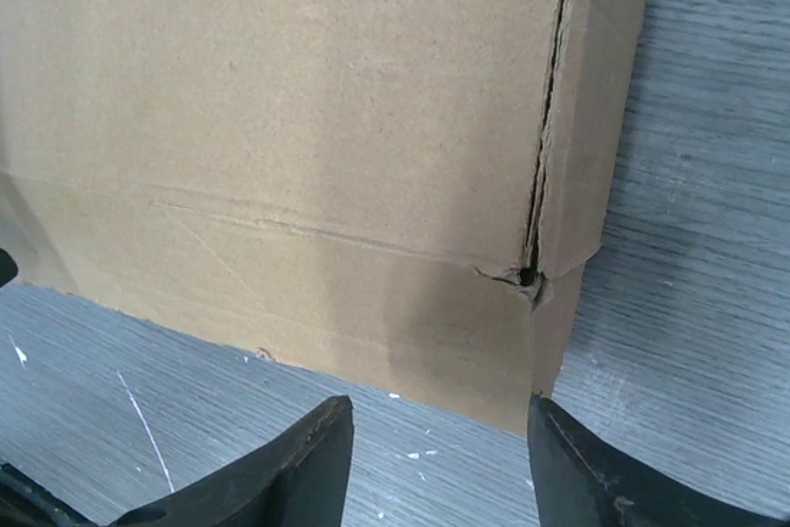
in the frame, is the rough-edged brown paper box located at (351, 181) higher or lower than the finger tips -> The rough-edged brown paper box located at (351, 181) is higher in the frame.
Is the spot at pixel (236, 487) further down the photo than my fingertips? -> Yes.
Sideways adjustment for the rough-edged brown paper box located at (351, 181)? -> 2.0 cm to the left or so.
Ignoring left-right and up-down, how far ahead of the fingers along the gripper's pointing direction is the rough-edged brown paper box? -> Around 3.4 cm to go.
